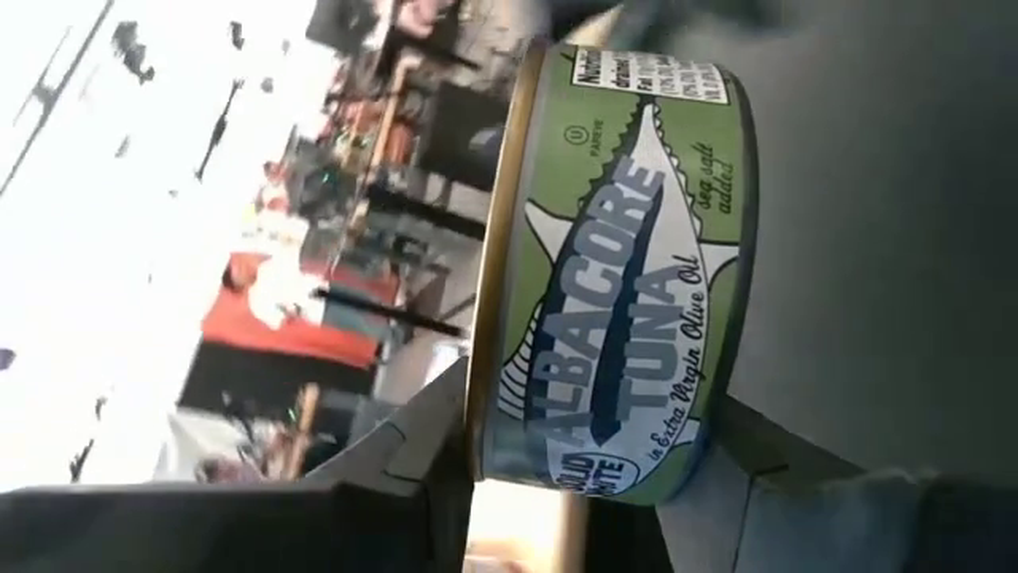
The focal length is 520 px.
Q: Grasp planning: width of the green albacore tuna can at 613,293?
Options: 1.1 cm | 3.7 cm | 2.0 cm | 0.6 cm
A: 3.7 cm
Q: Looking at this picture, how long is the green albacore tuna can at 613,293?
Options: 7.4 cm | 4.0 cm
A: 7.4 cm
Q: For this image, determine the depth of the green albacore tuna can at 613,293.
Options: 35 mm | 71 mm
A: 71 mm
